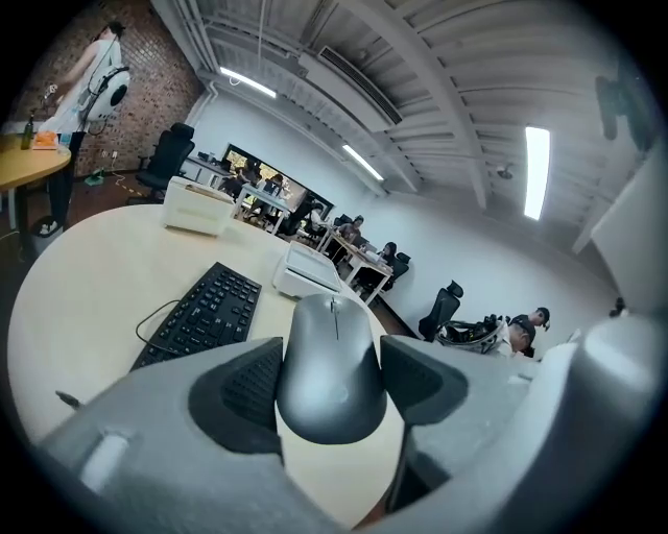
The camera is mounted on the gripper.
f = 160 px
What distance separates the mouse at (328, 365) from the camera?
0.07 meters.
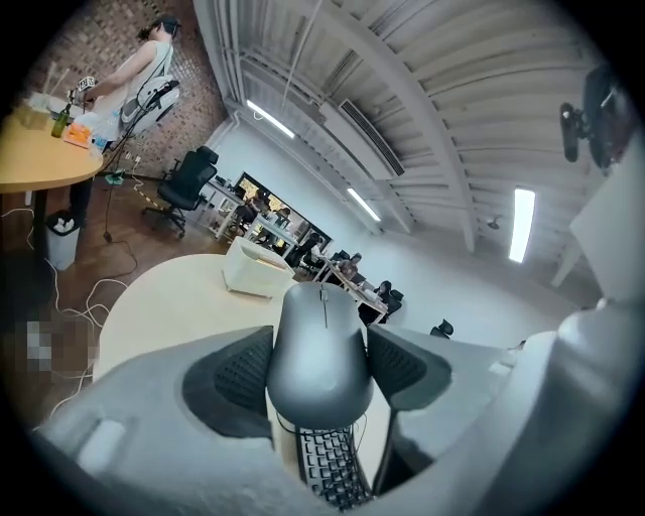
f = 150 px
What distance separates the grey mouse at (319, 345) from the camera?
0.08 meters.
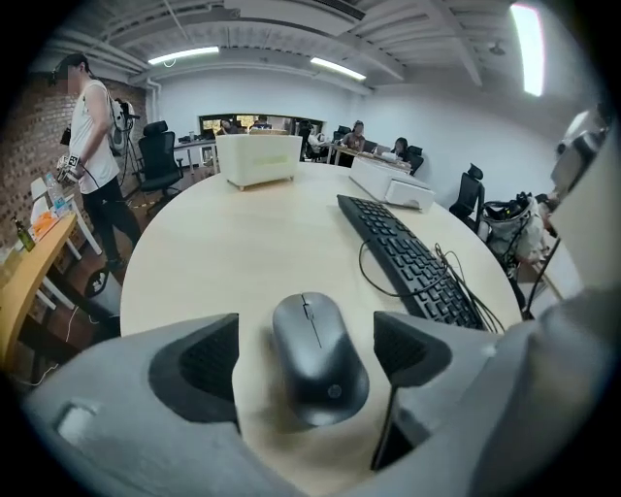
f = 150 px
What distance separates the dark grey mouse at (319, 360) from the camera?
0.09 meters.
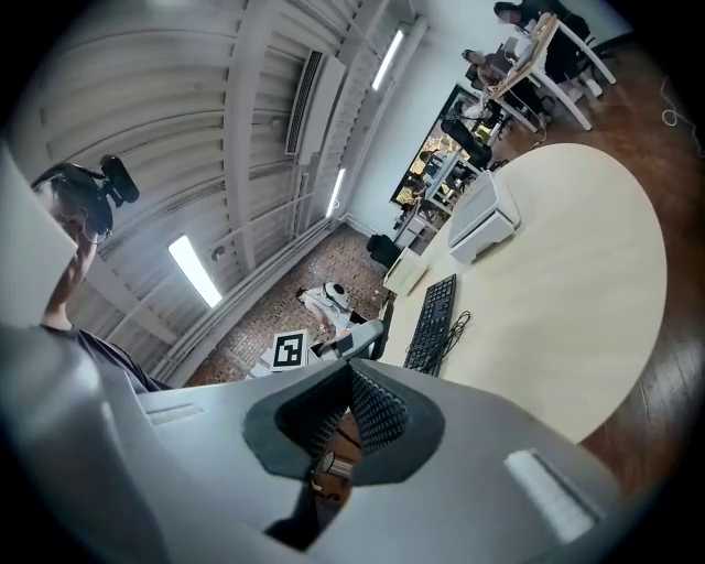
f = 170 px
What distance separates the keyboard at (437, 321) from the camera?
0.40 meters.
